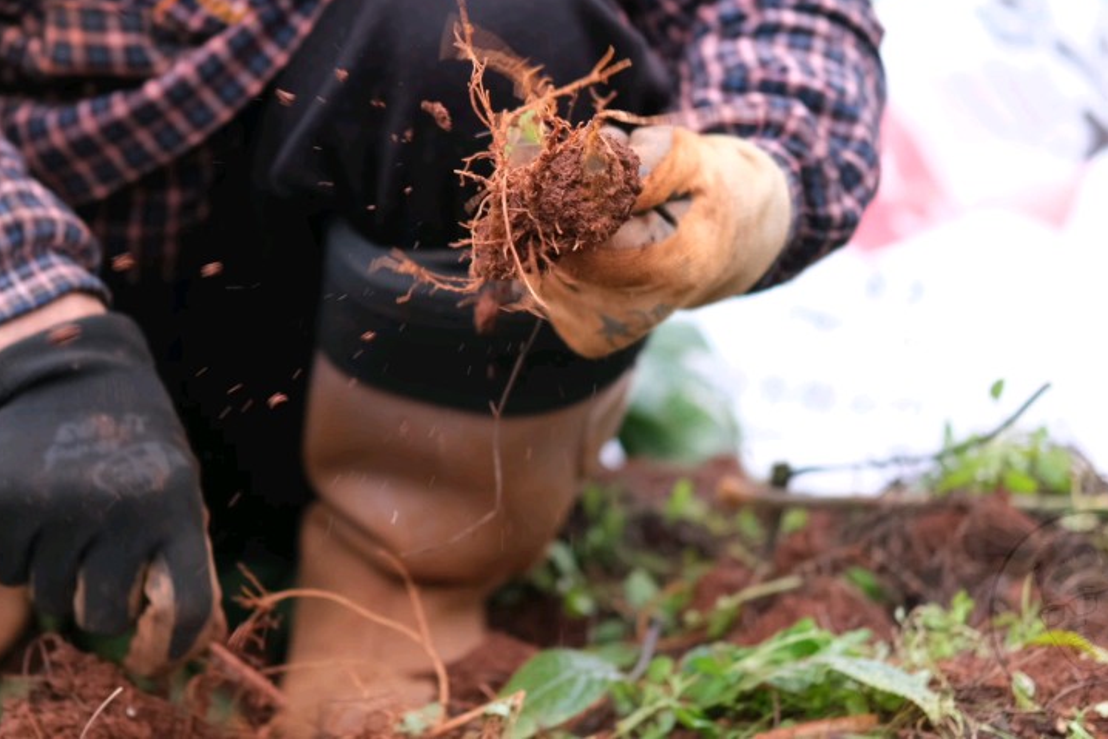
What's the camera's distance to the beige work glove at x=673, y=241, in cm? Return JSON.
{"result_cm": 117.4}

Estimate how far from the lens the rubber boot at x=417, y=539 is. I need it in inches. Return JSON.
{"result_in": 52.2}

